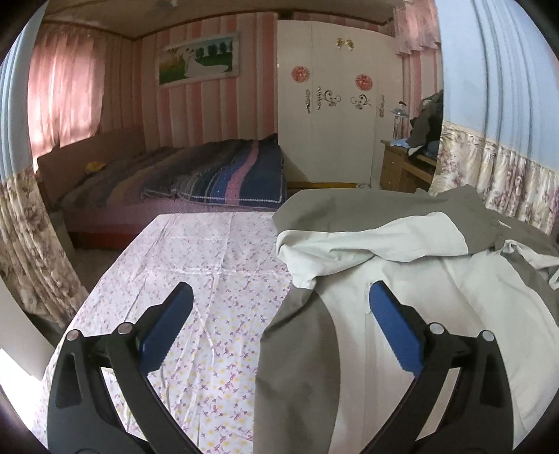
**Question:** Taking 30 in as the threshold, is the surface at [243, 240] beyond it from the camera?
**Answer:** No

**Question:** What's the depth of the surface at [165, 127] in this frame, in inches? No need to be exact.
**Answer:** 110 in or so.

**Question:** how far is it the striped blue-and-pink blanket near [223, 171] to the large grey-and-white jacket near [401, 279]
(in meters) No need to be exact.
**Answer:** They're about 1.38 m apart.

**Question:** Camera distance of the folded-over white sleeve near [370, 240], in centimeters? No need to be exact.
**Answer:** Close to 29 cm.

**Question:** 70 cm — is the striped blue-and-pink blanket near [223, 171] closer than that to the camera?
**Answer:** No

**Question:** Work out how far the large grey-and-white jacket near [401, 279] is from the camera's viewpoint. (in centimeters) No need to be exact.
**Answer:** Looks like 25 cm.

